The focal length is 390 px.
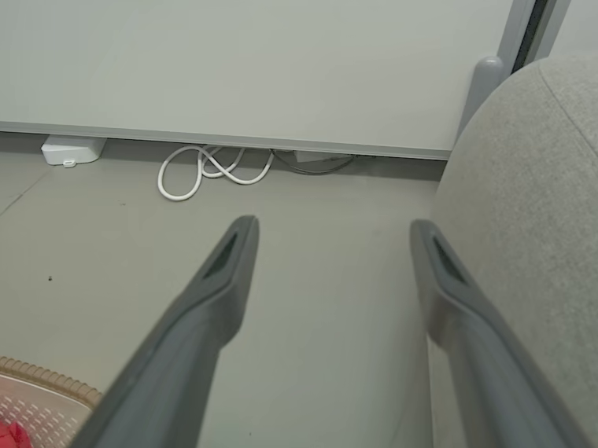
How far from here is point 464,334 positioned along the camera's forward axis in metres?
0.071

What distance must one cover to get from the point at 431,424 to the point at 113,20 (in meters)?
0.669

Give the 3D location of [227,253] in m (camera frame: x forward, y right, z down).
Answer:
(0.095, -0.017, 0.007)

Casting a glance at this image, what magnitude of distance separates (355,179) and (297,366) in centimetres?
37.2

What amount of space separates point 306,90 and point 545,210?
0.472m

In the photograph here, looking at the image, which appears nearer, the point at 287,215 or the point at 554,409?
the point at 554,409

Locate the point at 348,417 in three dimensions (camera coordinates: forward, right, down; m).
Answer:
(0.409, 0.052, 0.206)

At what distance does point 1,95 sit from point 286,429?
27.91 inches

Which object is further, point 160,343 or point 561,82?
point 561,82

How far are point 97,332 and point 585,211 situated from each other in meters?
0.520

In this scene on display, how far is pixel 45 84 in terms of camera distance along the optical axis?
0.651m

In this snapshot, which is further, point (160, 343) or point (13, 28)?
point (13, 28)

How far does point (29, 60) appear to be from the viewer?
0.625 m

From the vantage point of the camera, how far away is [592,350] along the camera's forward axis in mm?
131

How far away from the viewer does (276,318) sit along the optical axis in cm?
50.0

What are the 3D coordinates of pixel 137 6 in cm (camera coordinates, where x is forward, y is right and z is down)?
(54.3, -22.6, -30.4)

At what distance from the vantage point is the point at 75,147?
740mm

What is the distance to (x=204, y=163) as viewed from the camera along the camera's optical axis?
74.1 centimetres

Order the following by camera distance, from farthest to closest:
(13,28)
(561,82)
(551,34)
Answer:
(13,28)
(551,34)
(561,82)

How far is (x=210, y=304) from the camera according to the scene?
8.0 centimetres

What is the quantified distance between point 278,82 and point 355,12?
15.5 cm

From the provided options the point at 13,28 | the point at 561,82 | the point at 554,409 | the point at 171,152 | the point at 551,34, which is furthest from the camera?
the point at 171,152

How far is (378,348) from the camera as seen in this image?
46.5 centimetres
